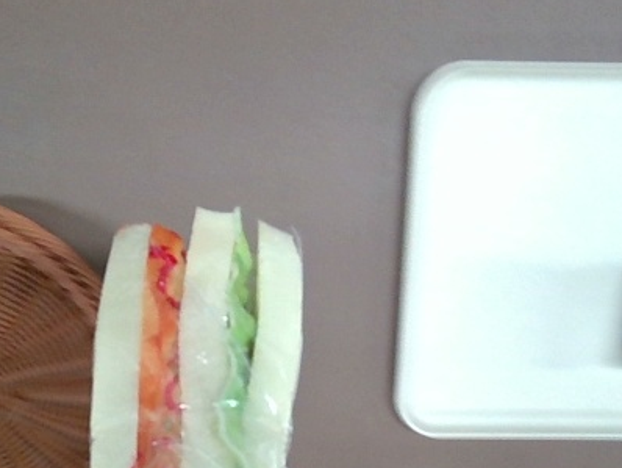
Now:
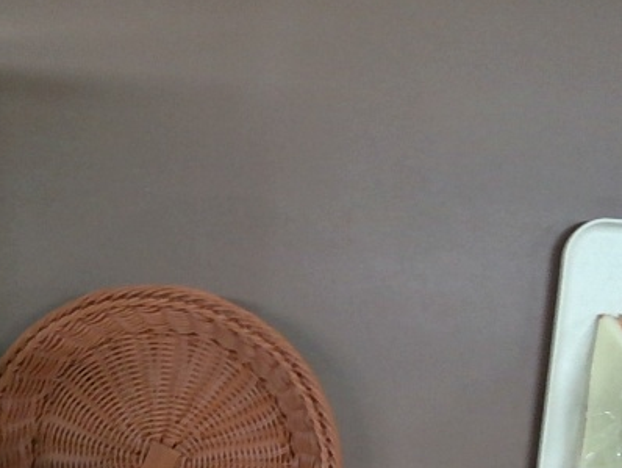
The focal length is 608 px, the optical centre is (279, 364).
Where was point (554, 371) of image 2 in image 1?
[411, 261]
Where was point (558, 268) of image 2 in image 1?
[408, 131]
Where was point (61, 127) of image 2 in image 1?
out of view
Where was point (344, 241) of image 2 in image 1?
[143, 117]
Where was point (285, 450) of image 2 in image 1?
hidden
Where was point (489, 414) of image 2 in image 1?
[339, 315]
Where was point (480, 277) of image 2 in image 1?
[314, 151]
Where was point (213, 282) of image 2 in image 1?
out of view
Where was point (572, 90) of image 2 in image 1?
out of view
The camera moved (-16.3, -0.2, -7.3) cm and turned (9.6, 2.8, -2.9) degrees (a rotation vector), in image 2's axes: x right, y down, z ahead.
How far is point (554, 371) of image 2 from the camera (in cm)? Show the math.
Match in image 1: (411, 261)
Lens distortion: small
Corrected for the turn = (411, 261) rotated by (-9.6, -2.8, 2.9) degrees = (381, 370)
Shift in x = 381 - 554 = -173 px
Pixels from centre = 381 - 279 = 102 px
Depth = (focal length * move right - pixels from centre * move ahead) / shift = (608 * (-16.3) - 102 * (-7.3)) / (-173) = (-9910.4 - (-744.6)) / (-173) = -9165.8 / (-173) = 53.0 cm
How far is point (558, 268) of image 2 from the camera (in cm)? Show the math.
Match in image 1: (408, 131)
Lens distortion: small
Corrected for the turn = (408, 131) rotated by (-9.6, -2.8, 2.9) degrees = (380, 249)
Shift in x = 380 - 558 = -178 px
Pixels from centre = 380 - 279 = 101 px
Depth = (focal length * move right - pixels from centre * move ahead) / shift = (608 * (-16.3) - 101 * (-7.3)) / (-178) = (-9910.4 - (-737.3)) / (-178) = -9173.1 / (-178) = 51.5 cm
